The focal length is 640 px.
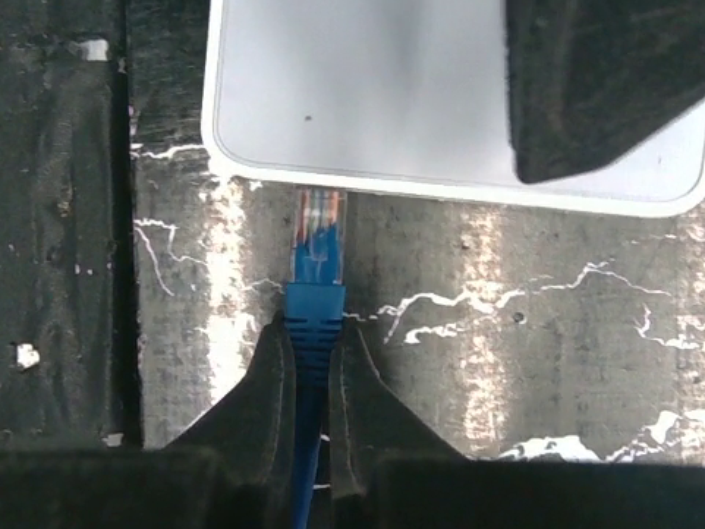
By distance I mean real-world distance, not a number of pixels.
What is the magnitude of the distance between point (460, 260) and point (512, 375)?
1.20 inches

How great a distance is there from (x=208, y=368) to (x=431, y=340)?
5.4 cm

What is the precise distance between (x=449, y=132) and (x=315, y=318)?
0.154 feet

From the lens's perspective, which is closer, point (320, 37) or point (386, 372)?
point (320, 37)

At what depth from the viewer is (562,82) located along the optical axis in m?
0.069

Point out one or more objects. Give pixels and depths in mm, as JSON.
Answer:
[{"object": "plug", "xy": [317, 252], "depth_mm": 136}, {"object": "switch box", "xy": [362, 32], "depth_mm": 125}]

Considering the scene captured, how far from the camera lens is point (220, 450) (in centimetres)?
7.8

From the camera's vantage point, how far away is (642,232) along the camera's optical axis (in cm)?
15.1

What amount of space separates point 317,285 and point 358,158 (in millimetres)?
28

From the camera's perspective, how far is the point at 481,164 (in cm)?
12.7

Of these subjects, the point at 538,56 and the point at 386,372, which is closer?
the point at 538,56

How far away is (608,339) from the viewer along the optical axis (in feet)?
0.503

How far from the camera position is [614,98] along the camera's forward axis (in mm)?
73

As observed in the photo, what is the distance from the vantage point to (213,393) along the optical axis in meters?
0.154

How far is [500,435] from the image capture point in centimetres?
15.5

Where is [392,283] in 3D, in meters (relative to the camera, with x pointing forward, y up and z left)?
(0.152, -0.004, -0.009)

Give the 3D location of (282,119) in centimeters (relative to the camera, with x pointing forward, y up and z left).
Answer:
(12.6, 2.9, 1.4)

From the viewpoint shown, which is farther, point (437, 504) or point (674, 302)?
point (674, 302)
